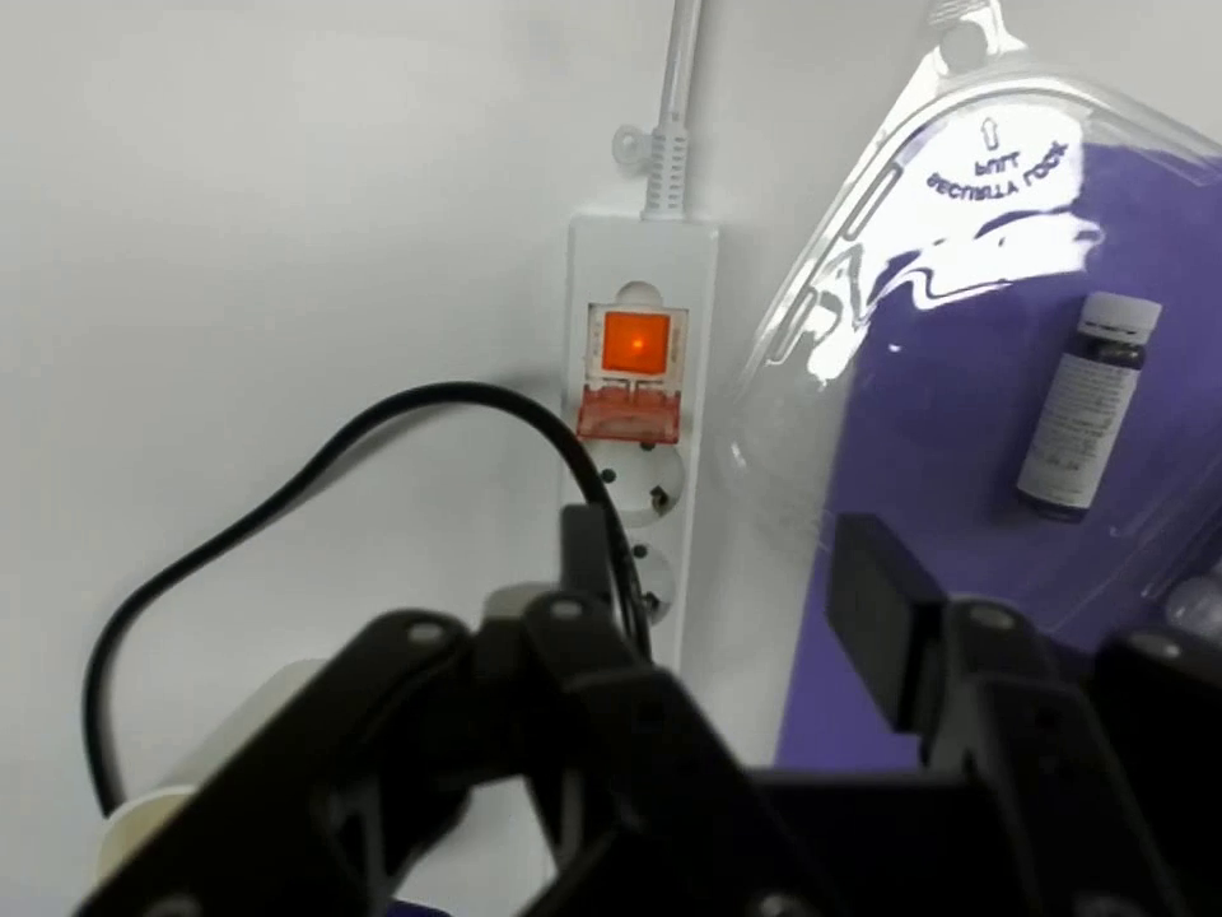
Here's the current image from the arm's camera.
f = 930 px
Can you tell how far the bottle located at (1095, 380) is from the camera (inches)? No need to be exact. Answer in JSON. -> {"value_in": 12}
